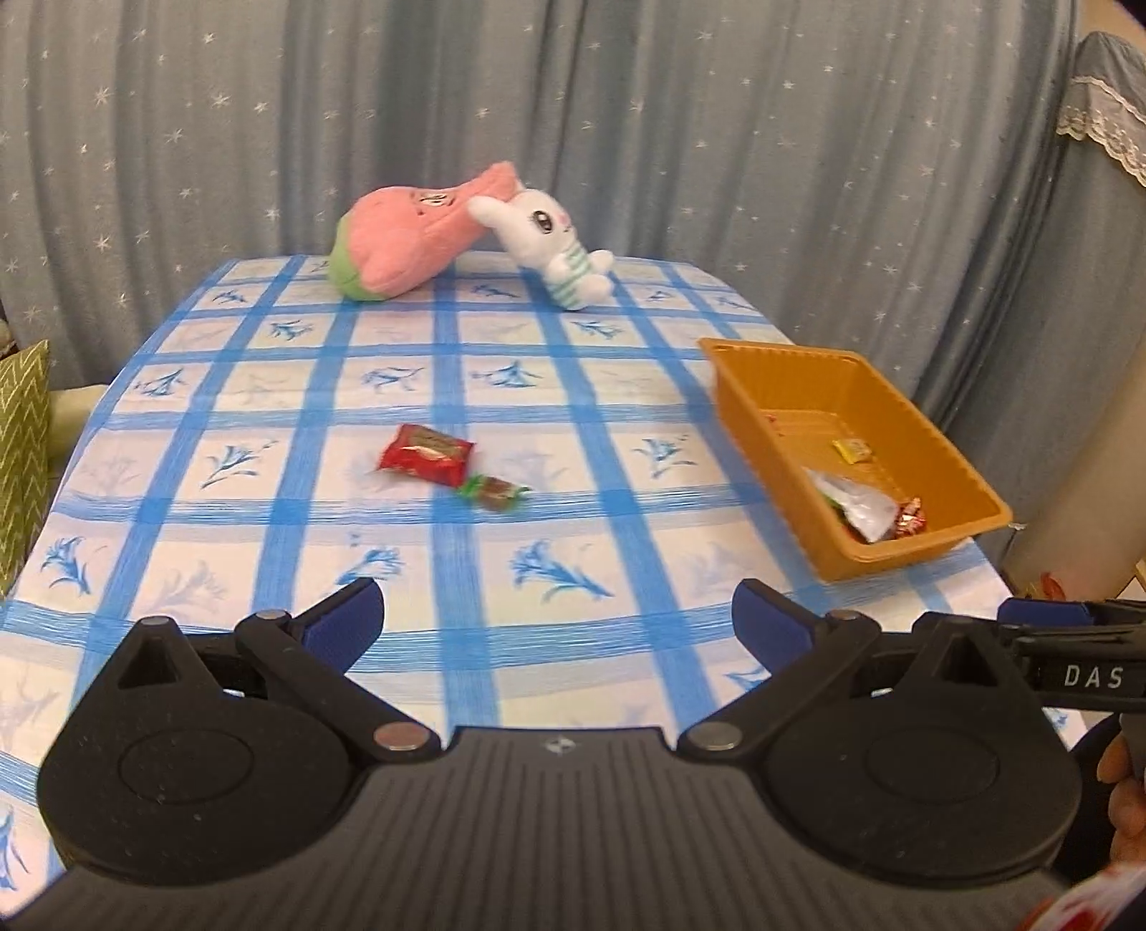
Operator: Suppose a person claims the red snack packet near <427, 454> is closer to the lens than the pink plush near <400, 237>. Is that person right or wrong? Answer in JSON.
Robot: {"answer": "right"}
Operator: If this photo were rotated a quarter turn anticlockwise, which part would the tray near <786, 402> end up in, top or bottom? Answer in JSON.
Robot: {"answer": "top"}
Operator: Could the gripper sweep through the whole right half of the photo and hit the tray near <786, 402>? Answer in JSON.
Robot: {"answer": "yes"}
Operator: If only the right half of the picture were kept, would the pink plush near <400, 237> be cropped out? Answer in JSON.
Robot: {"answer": "yes"}
